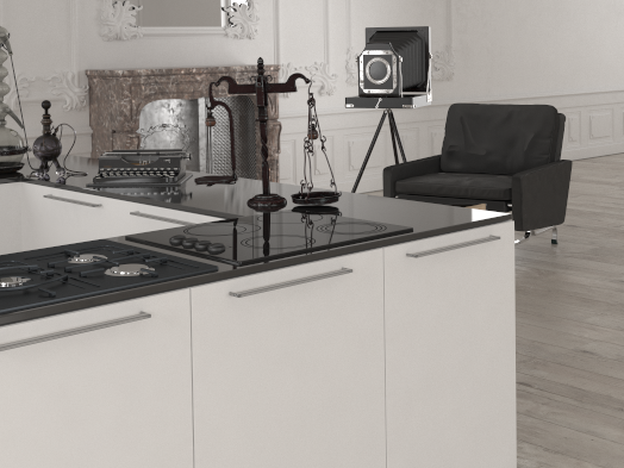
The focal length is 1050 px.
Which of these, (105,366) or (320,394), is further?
(320,394)

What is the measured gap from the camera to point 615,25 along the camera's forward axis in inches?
493

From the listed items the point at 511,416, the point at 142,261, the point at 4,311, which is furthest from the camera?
the point at 511,416

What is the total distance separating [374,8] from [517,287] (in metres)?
4.37

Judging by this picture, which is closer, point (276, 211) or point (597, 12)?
point (276, 211)

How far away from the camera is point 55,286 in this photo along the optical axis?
236 centimetres

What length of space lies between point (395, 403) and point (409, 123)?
24.5ft

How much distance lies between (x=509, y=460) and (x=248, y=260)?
48.2 inches

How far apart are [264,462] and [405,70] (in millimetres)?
5290

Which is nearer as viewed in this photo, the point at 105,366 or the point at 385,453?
the point at 105,366

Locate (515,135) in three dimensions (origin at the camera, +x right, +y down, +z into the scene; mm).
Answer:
(1393, -676, 7206)

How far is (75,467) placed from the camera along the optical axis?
7.47 ft

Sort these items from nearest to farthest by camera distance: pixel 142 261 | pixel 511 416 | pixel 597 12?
1. pixel 142 261
2. pixel 511 416
3. pixel 597 12

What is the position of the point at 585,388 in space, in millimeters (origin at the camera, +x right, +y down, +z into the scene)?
(1103, 616, 4388)

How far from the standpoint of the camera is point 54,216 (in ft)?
13.6

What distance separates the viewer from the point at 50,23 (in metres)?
7.48

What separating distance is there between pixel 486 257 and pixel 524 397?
1.33 metres

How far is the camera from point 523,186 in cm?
646

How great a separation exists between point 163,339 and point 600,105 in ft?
35.8

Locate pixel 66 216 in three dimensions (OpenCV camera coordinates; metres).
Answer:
(-0.94, -0.07, 4.07)

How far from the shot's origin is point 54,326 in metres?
2.19

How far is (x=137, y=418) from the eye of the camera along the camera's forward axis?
2.37 meters

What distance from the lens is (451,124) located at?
748cm
